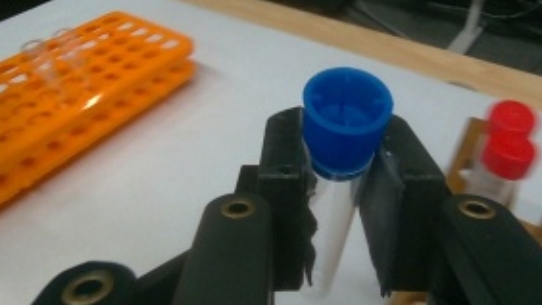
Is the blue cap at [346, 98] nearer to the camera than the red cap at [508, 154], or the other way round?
Pretty sure it's the blue cap.
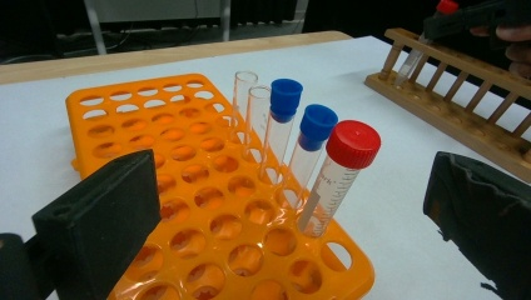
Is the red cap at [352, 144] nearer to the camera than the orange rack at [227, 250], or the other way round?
Pretty sure it's the red cap.
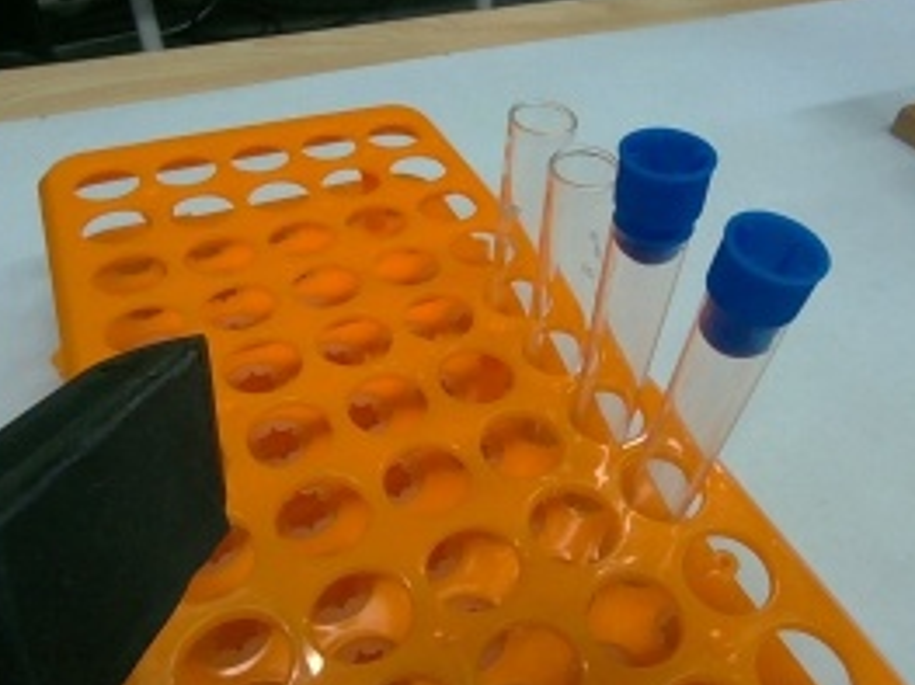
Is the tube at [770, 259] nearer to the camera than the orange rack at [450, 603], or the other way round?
Pretty sure it's the tube.
